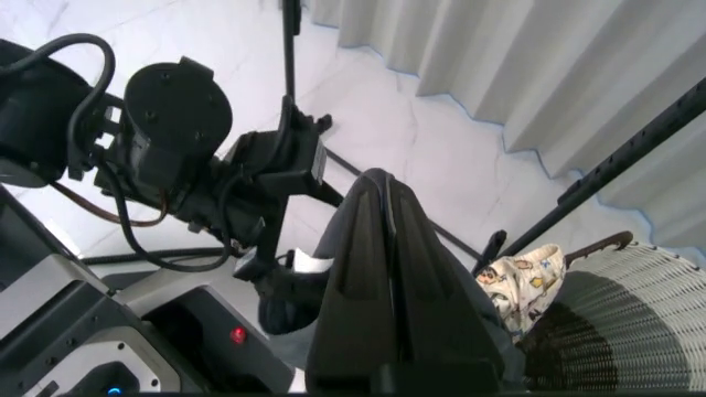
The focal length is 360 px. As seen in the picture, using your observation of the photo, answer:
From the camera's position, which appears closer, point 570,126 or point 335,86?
point 570,126

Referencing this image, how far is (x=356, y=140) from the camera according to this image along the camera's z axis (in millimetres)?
1302

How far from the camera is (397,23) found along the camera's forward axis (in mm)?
1355

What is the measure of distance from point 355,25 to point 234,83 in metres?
0.559

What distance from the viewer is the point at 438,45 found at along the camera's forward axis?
50.34 inches

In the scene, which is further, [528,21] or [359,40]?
[359,40]

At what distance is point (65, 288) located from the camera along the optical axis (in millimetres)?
429

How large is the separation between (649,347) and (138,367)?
980 millimetres

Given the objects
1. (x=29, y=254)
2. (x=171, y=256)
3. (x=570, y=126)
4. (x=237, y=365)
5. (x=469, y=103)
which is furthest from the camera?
(x=469, y=103)

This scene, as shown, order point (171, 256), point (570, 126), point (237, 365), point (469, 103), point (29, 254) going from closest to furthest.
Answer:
point (29, 254) < point (237, 365) < point (171, 256) < point (570, 126) < point (469, 103)

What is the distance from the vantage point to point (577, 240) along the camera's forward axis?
1.203m

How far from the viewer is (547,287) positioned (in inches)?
20.68

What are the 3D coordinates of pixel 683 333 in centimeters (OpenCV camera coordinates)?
(67.5, 27.6, 71.4)

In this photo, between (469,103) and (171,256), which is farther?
(469,103)

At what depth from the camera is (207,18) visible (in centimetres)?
154.2

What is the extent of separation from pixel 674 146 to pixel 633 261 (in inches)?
23.10

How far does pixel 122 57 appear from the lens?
4.487 ft

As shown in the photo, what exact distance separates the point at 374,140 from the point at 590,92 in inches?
27.42

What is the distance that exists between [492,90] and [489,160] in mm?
252

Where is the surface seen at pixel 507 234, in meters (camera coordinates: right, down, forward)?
(0.521, 0.121, 1.179)

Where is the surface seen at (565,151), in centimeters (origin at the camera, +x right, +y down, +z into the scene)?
(74.6, -16.1, 123.3)

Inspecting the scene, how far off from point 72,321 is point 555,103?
4.318ft

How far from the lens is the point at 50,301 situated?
42.2cm
